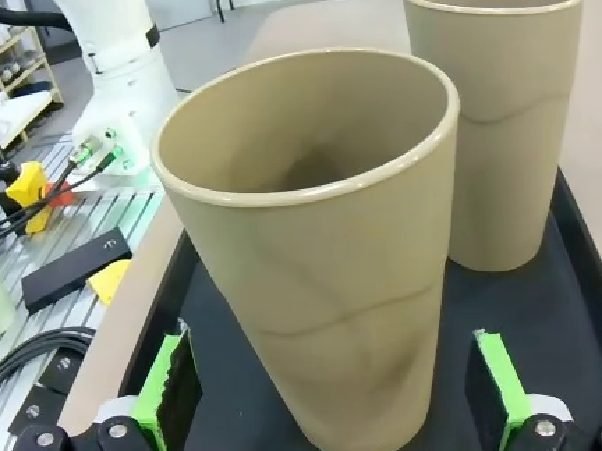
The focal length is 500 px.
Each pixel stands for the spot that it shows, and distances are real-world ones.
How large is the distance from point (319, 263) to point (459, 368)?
154 mm

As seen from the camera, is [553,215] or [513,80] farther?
[553,215]

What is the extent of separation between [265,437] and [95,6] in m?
0.573

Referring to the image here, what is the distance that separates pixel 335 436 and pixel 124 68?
0.604 metres

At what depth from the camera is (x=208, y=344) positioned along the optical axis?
0.282 m

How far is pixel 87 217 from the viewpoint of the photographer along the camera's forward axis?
26.40 inches

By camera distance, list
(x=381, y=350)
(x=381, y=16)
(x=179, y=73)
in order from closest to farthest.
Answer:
(x=381, y=350)
(x=381, y=16)
(x=179, y=73)

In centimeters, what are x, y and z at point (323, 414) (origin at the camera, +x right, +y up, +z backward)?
(0.8, -7.2, -18.4)

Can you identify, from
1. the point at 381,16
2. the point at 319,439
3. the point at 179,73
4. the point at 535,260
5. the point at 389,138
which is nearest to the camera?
the point at 389,138

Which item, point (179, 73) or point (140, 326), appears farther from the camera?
point (179, 73)

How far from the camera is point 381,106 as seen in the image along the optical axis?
16.6 cm

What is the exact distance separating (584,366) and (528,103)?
0.134m

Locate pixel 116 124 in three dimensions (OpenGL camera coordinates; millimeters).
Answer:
(-264, 142, -675)

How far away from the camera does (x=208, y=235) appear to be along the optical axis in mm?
124

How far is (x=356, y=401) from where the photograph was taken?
0.172m

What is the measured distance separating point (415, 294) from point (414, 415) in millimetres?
87

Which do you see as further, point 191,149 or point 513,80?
point 513,80

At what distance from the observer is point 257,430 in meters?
0.234

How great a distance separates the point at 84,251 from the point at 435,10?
1.743ft

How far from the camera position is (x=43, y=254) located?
24.86 inches

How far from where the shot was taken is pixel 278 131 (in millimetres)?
180

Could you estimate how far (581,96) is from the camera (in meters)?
0.410

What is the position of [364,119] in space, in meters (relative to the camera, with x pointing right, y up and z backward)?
(0.022, 0.037, -0.173)
